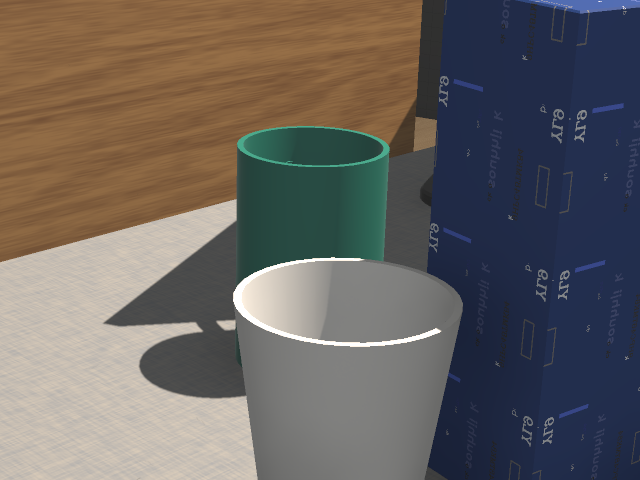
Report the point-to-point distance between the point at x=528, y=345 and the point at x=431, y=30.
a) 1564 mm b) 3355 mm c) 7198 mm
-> b
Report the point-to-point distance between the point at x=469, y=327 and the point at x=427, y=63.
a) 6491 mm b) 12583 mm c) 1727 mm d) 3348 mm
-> d
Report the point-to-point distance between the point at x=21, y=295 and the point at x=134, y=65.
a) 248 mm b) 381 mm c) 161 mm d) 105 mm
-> b
